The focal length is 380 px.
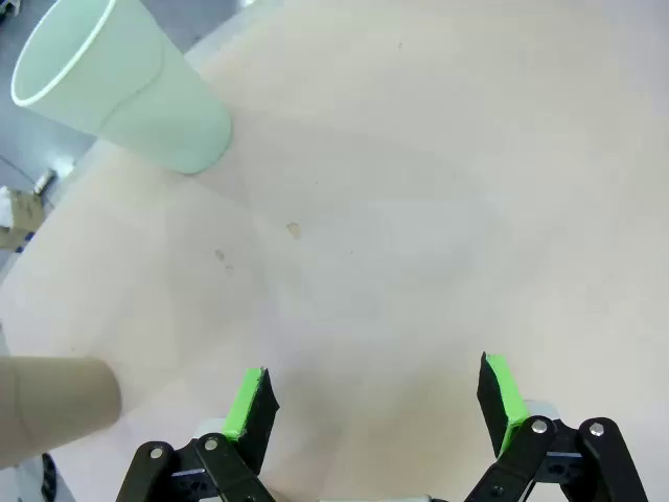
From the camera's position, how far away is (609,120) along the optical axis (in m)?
0.216

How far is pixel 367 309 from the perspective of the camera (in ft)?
0.775

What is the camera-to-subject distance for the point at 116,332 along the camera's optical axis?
0.275m

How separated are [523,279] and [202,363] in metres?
0.225

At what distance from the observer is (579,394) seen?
0.651 feet

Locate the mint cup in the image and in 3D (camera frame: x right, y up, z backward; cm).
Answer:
(127, 94), at (-10.4, 8.1, -15.7)

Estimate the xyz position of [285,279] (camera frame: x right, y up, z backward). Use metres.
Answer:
(-0.033, -0.014, -0.250)

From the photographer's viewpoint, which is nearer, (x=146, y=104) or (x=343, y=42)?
(x=146, y=104)

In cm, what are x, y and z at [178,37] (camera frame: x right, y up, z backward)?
(-74.0, 103.7, -146.2)

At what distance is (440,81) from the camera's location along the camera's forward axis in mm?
248

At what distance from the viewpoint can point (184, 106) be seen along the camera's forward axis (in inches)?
8.04

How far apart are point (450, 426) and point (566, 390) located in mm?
79

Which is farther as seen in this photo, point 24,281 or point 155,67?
point 24,281

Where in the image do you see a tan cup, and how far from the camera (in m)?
(52,409), 0.193 m

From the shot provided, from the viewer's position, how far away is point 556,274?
213 millimetres

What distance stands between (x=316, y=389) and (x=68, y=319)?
245 mm

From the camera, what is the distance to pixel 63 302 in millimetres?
294

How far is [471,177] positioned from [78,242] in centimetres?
33.7

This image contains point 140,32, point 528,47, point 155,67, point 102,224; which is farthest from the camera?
point 102,224
